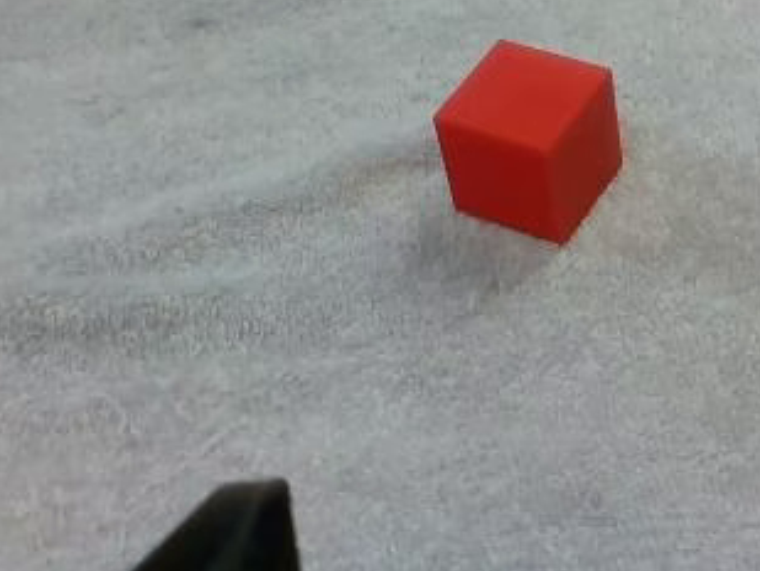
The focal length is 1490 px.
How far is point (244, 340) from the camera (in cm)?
43.5
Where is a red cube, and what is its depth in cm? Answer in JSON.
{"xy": [530, 139], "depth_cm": 41.9}
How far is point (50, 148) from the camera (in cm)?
50.5
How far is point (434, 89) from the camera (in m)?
0.498
